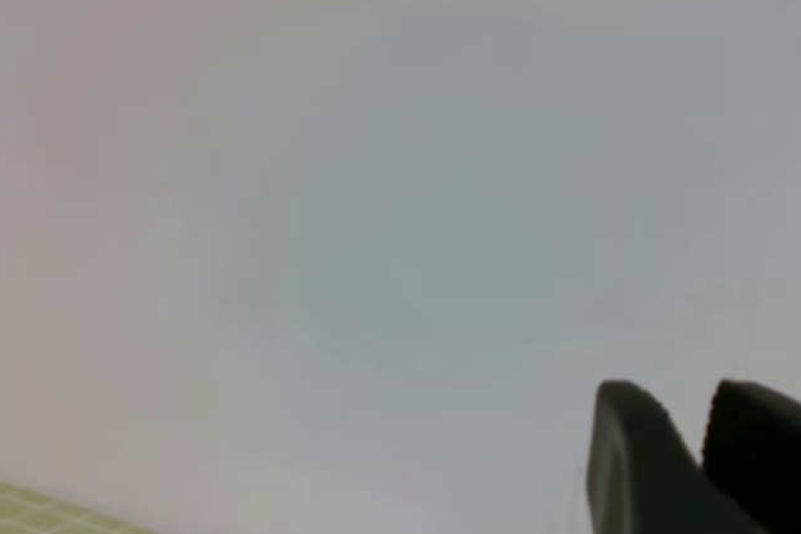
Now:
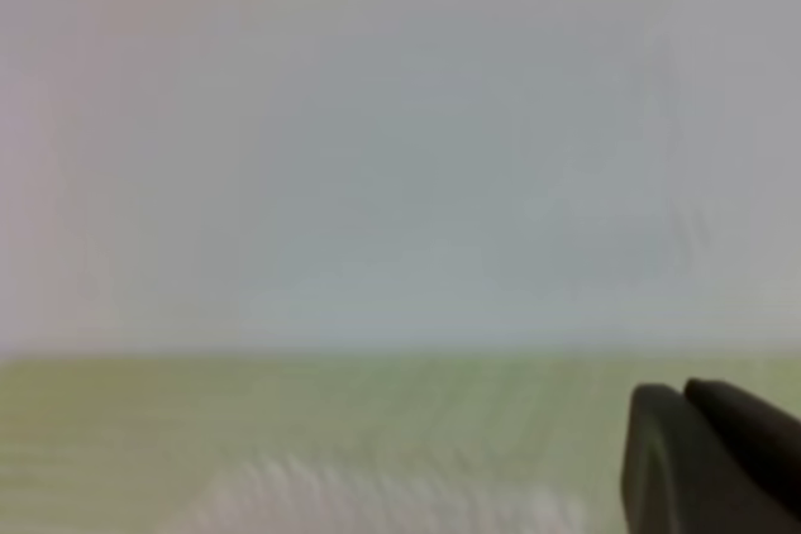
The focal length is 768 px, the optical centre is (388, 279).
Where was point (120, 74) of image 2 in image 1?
[97, 157]
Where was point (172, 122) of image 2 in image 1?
[137, 226]
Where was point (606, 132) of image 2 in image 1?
[650, 387]
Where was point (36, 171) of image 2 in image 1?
out of view
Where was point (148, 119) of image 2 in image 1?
[110, 215]
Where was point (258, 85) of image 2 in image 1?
[251, 214]
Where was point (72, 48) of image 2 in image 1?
[54, 115]
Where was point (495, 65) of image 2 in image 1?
[534, 270]
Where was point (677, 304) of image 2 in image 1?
out of view
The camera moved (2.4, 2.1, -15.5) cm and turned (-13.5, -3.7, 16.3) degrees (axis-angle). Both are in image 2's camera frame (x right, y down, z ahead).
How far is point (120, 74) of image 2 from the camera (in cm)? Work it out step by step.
Match in image 1: (97, 157)
Lens distortion: small
Without the rotation = (97, 157) rotated by (13.5, 3.7, -16.3) degrees = (89, 54)
Disparity in x = 89 - 120 = -31 px
Pixels from centre = 89 - 388 = -299 px
Depth = (focal length · move right - pixels from centre · move ahead) / disparity = (768 · 2.4 - (-299) · (-15.5)) / (-31) = (1843.2 - 4634.5) / (-31) = -2791.3 / (-31) = 90.0 cm
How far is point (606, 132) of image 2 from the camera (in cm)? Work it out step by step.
Match in image 1: (650, 387)
Lens distortion: small
Without the rotation = (650, 387) rotated by (13.5, 3.7, -16.3) degrees = (703, 120)
Disparity in x = 703 - 606 = 97 px
Pixels from centre = 703 - 388 = 315 px
Depth = (focal length · move right - pixels from centre · move ahead) / disparity = (768 · 2.4 - 315 · (-15.5)) / 97 = (1843.2 - (-4882.5)) / 97 = 6725.7 / 97 = 69.3 cm
